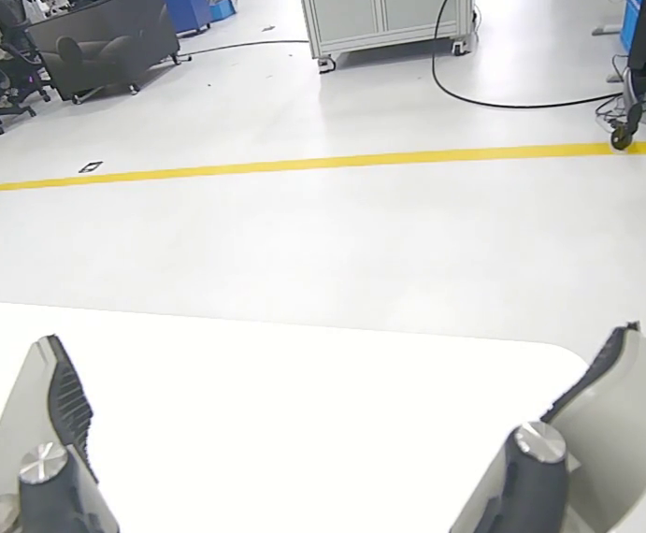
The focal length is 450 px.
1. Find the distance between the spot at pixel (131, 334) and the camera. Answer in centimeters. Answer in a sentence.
The z-distance from the camera to the spot at pixel (131, 334) is 42.7 centimeters.
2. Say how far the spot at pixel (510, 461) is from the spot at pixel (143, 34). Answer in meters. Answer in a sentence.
The distance separating the spot at pixel (510, 461) and the spot at pixel (143, 34) is roughly 3.394 meters.
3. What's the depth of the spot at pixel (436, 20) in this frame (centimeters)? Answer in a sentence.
From the viewpoint of this photo, the spot at pixel (436, 20) is 269.4 centimeters away.
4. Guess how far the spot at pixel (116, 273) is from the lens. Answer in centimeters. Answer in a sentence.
Relative to the camera, the spot at pixel (116, 273) sits at a depth of 166.3 centimeters.
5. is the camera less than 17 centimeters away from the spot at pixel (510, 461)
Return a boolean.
true
